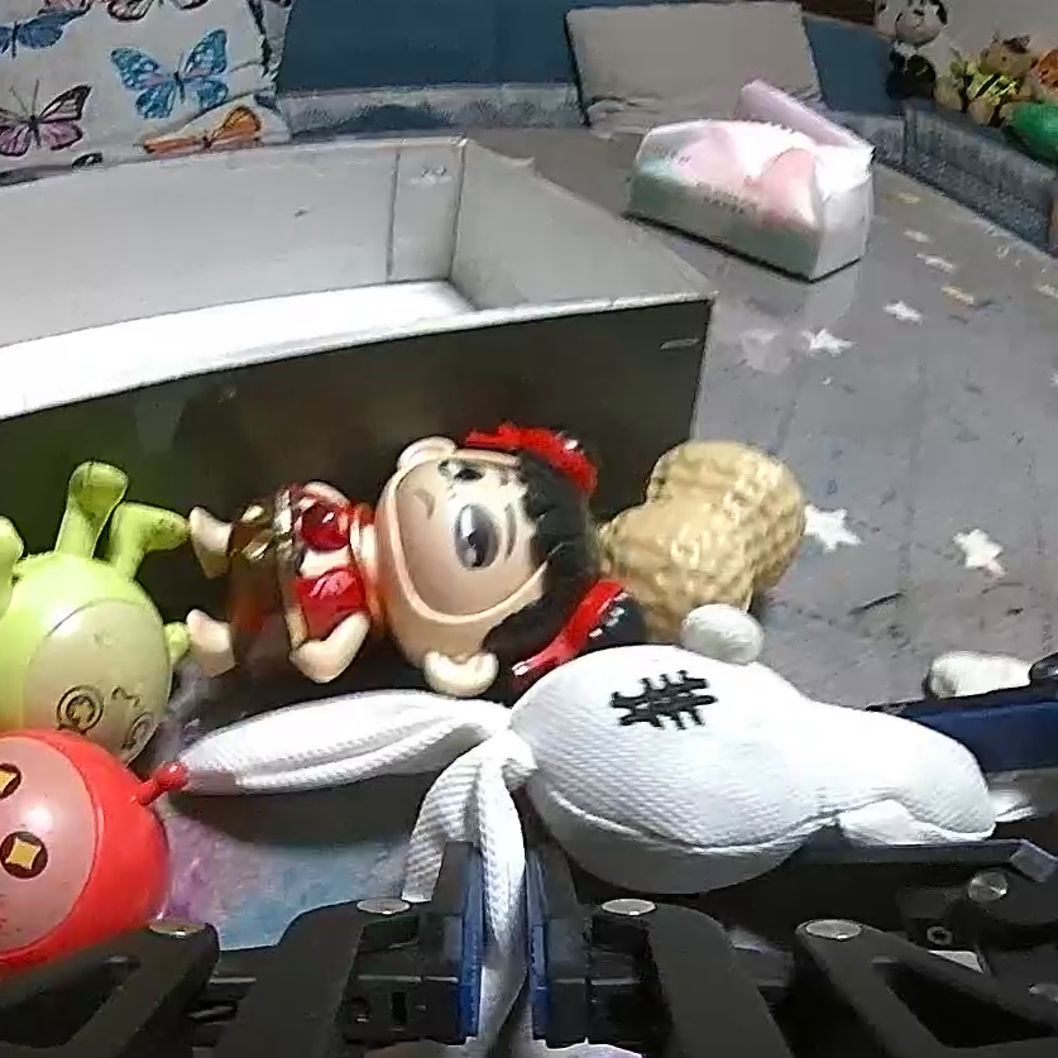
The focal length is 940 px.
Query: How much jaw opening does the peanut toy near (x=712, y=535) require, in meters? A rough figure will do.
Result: 0.04
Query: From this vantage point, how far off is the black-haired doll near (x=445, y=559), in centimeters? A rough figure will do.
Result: 19
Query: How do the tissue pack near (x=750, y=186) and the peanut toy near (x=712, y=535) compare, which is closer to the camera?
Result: peanut toy
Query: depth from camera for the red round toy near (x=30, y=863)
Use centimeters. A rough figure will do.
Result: 13
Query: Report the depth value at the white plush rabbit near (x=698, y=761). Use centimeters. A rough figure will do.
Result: 16
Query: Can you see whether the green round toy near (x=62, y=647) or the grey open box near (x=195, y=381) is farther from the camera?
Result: grey open box
